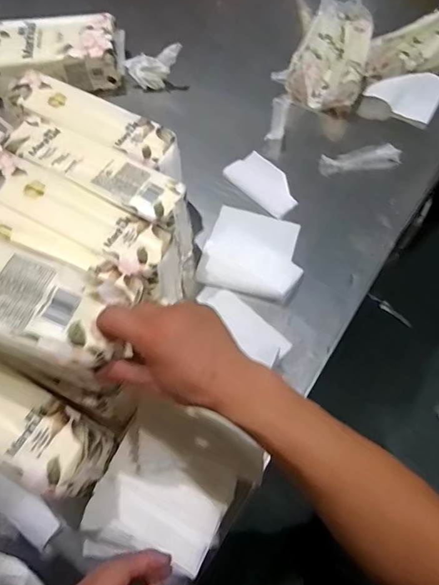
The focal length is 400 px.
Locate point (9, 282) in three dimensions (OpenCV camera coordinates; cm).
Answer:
(-19.9, -1.0, 37.9)

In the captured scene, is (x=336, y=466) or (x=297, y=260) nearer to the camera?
(x=336, y=466)

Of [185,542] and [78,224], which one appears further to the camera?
[78,224]

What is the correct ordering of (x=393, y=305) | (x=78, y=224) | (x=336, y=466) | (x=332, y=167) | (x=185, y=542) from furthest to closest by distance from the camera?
(x=393, y=305) > (x=332, y=167) > (x=78, y=224) > (x=185, y=542) > (x=336, y=466)

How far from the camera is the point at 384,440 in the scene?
1.51m

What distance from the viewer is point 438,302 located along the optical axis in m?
1.65

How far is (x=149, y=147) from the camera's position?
0.66 m

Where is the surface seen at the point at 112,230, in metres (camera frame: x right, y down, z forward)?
(-0.156, -0.091, 0.584)

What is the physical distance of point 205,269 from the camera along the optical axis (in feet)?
2.37

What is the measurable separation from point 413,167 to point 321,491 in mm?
752

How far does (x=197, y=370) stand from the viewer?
1.103 feet

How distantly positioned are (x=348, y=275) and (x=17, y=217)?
55.1 centimetres

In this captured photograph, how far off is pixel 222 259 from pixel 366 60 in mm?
645

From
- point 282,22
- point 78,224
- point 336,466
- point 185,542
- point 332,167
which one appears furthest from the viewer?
point 282,22

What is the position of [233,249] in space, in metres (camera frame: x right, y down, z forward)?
(0.025, -0.079, 0.728)

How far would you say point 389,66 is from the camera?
0.91m

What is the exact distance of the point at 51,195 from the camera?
608 mm

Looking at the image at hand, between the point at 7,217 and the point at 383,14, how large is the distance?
1276 millimetres

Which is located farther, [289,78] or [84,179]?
[289,78]

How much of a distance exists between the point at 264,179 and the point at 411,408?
3.707 feet

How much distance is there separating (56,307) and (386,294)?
5.039 feet

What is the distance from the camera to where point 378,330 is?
166.3 centimetres

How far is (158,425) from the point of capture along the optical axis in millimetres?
512
